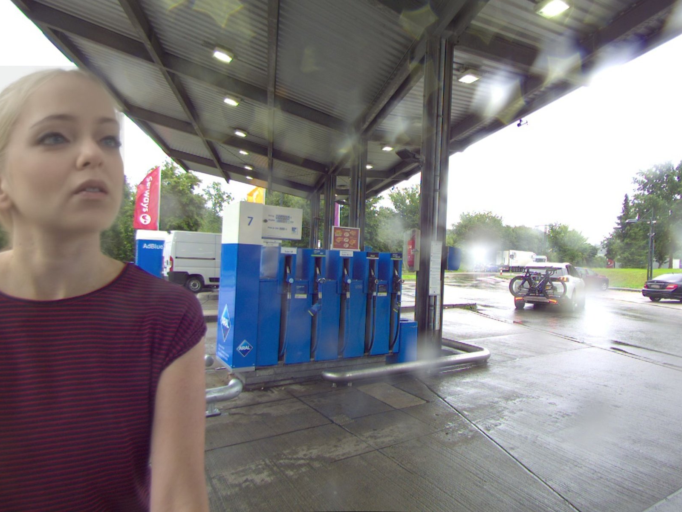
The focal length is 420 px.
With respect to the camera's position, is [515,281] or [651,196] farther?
[651,196]

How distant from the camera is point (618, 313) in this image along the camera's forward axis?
1159cm

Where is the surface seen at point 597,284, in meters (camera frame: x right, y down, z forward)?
(20.19, 2.00, 29.26)

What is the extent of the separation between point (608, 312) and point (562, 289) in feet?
4.56

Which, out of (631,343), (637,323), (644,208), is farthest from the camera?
(644,208)

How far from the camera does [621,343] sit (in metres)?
7.43

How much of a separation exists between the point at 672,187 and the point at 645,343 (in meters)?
50.5

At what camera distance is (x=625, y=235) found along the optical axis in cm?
4292

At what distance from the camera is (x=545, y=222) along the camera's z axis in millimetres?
75858

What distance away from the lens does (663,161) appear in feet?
151

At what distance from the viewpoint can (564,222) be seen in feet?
243

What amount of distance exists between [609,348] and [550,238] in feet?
254

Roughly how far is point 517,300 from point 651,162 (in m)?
47.4

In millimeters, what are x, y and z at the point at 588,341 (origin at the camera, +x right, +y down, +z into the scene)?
(4887, 1530, 7356)

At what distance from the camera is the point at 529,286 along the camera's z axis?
41.0 feet

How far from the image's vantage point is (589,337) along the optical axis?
25.9 feet

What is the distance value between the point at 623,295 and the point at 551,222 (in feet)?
198

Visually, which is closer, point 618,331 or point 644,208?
point 618,331

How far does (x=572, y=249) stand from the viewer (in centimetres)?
7548

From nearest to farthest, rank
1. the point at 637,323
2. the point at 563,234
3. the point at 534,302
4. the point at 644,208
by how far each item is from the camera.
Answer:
the point at 637,323
the point at 534,302
the point at 644,208
the point at 563,234

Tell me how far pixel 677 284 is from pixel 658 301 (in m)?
2.10

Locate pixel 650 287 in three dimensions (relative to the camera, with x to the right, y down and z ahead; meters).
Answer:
(15.96, 1.47, 19.20)

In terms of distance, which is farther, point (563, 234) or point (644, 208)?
point (563, 234)
